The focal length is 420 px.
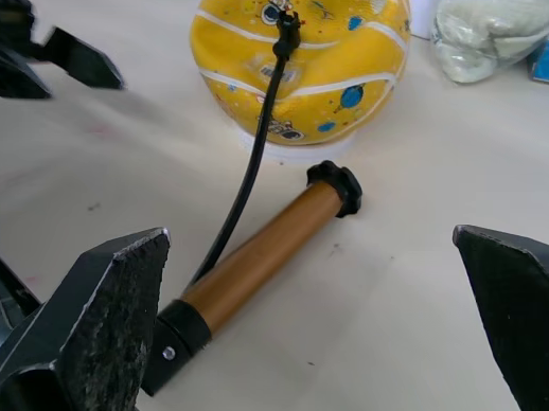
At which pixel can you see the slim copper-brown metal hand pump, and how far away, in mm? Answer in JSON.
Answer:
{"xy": [263, 257], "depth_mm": 244}

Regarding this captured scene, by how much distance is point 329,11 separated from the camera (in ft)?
1.037

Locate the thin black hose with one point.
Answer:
[248, 188]

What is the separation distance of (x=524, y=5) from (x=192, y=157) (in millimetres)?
370

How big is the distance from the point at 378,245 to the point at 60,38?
286mm

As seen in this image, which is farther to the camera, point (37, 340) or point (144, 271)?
point (144, 271)

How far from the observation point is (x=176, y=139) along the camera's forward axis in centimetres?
38.3

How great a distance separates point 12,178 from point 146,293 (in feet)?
1.056

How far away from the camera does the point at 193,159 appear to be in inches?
14.33

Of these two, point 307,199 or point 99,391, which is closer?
point 99,391

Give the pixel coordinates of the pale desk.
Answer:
(441, 387)

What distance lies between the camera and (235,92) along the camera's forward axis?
0.313 metres

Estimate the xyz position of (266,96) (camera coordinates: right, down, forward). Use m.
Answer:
(-0.006, -0.077, 0.298)

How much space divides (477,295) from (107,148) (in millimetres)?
348

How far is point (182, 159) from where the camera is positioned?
364 millimetres

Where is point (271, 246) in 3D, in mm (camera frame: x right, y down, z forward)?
(-2, 25, 251)

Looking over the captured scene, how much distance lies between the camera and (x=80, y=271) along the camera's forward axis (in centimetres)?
7.0

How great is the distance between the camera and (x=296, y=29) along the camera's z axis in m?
0.315

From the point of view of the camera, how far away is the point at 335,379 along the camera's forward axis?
227mm
